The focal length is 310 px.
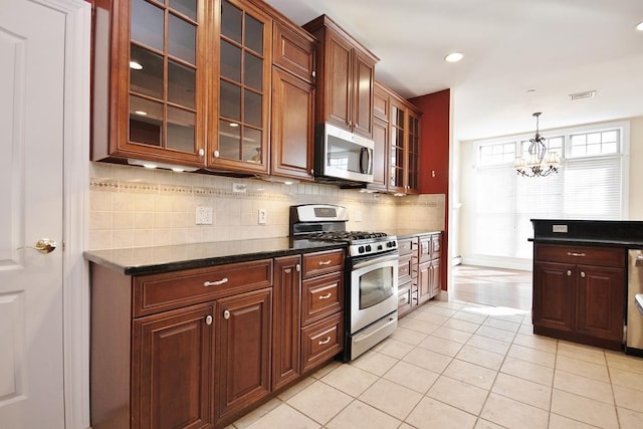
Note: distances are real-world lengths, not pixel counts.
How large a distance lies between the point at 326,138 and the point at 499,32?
1.81 metres

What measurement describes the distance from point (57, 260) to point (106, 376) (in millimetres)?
611

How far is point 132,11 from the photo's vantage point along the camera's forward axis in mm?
1473

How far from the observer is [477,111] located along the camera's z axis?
15.9ft

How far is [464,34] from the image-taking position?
8.91ft

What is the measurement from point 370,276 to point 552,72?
3.18m

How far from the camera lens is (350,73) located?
2.71 meters

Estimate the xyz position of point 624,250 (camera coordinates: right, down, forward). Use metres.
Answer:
(2.45, 0.29, 2.49)

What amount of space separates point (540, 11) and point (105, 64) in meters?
2.98

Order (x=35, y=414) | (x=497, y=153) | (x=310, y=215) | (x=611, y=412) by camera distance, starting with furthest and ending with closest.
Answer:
(x=497, y=153) > (x=310, y=215) > (x=611, y=412) > (x=35, y=414)

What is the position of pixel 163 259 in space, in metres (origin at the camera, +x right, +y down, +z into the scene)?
(-0.70, 0.20, 1.36)

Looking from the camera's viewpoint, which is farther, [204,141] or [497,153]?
[497,153]

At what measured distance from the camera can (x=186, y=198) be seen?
200 centimetres

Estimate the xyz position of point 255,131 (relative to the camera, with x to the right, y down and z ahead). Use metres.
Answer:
(-0.44, -0.55, 2.04)

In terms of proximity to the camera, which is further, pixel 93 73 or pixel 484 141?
pixel 484 141

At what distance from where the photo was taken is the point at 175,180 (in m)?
1.95

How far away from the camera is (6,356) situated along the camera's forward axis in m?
1.40

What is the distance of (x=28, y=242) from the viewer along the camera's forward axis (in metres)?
1.45

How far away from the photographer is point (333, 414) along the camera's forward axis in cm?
172

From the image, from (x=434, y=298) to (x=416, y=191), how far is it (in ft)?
4.68

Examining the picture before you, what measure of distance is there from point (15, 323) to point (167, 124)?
3.80 ft

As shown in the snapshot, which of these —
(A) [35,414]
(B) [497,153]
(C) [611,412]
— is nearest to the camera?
(A) [35,414]

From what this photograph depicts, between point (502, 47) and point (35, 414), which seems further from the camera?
point (502, 47)
